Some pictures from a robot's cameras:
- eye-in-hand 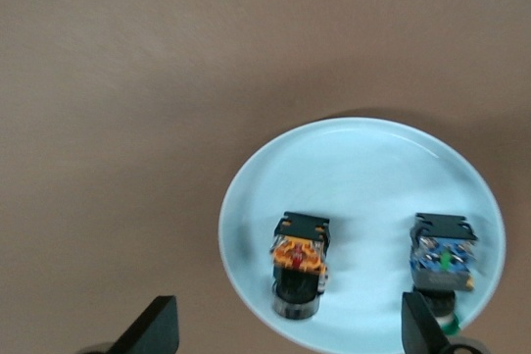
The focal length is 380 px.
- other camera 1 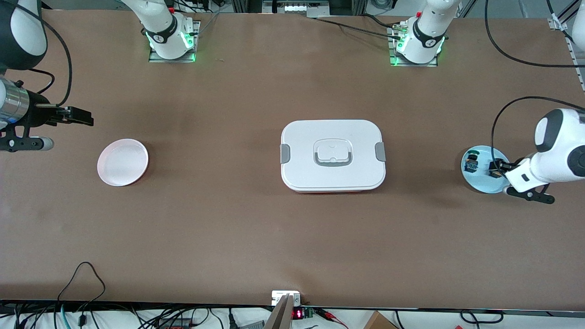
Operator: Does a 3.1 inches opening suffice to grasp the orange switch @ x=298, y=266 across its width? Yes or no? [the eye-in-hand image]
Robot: yes
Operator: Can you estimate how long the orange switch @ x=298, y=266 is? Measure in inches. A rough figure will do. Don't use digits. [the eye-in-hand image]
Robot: three inches
